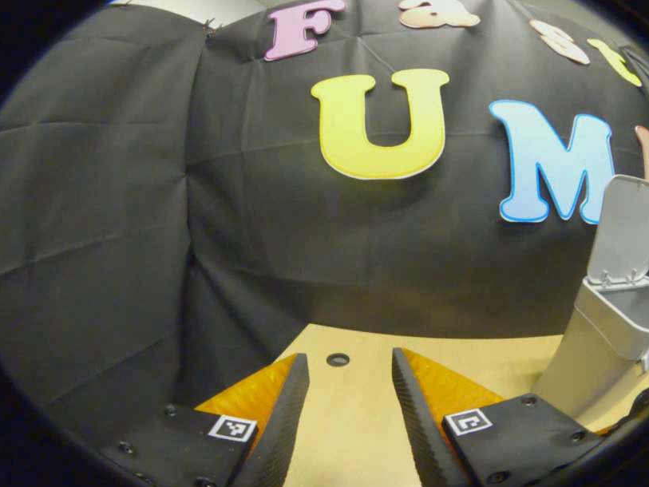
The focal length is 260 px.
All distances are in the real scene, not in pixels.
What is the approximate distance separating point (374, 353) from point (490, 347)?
34.5cm

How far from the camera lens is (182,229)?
2.760 ft

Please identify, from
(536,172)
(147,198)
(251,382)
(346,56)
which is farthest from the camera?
(147,198)

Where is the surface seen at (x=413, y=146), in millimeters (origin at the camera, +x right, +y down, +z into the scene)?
(200, -255, 524)

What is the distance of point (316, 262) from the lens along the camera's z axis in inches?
27.20

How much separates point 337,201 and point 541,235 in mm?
518

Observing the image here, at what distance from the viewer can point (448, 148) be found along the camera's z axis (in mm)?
498

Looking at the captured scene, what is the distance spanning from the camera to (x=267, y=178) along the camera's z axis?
2.282 ft

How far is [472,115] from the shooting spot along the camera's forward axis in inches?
17.79

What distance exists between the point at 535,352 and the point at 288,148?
97.2 centimetres

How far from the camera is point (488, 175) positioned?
1.540 feet

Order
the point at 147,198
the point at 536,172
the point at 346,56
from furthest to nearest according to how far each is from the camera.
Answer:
1. the point at 147,198
2. the point at 346,56
3. the point at 536,172

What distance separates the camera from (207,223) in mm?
822

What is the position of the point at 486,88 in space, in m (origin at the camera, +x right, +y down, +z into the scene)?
(0.385, -0.436, 0.417)

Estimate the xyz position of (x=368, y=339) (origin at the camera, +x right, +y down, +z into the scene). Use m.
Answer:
(0.126, 0.324, 0.699)

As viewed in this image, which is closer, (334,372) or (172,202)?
(334,372)

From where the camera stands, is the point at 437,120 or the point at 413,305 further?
the point at 413,305

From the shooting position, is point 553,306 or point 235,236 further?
point 235,236

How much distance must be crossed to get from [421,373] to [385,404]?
460mm

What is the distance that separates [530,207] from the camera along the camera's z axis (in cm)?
42.6

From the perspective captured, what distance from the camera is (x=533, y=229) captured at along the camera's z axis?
44.0 cm

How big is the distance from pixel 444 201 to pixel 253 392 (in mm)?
568

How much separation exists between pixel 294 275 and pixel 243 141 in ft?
1.609
